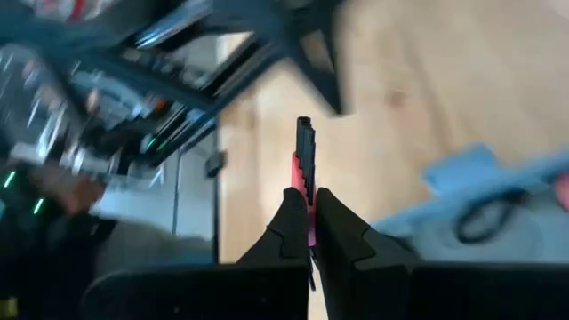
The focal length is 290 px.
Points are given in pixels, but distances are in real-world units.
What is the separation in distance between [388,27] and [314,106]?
0.109 meters

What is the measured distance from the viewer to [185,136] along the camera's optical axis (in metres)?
0.546

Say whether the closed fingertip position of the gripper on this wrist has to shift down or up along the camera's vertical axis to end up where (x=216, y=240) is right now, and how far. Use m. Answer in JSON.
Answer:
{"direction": "down", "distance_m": 0.095}

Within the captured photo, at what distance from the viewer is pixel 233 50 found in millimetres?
478

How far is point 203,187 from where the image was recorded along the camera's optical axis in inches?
18.77

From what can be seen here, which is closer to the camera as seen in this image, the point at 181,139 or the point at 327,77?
the point at 327,77

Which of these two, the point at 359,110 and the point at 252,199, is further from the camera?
the point at 252,199

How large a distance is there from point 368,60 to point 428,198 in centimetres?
15.3

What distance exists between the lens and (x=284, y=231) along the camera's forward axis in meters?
0.074

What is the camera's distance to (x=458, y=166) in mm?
183

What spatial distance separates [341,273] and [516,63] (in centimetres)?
21.7

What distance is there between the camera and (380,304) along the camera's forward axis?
0.161ft

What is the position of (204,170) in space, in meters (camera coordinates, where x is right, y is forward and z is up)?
(-0.133, 0.479, -0.016)

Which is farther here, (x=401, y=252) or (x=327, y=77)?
(x=327, y=77)

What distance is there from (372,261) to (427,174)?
0.160 m

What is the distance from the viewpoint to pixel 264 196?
14.05 inches

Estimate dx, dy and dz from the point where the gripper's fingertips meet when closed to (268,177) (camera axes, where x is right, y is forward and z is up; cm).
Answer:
(-3.1, 25.1, -0.2)

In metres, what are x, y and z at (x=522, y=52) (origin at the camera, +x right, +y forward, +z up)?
(0.164, 0.197, 0.075)

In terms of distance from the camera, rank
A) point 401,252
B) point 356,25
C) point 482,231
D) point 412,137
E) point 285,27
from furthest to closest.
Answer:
point 356,25 > point 412,137 > point 482,231 > point 285,27 > point 401,252

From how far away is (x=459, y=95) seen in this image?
22.0cm

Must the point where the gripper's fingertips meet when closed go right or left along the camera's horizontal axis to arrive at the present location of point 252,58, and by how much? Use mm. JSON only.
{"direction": "left", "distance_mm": 56}

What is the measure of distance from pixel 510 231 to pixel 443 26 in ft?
0.572

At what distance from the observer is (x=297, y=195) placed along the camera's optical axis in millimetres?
101

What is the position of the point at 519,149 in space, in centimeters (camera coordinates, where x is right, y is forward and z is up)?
(15.2, 18.4, 0.7)

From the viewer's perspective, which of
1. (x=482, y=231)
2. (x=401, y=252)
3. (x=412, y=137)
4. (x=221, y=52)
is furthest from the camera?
(x=221, y=52)

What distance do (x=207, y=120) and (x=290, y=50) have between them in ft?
1.279

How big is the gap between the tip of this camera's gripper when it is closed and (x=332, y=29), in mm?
82
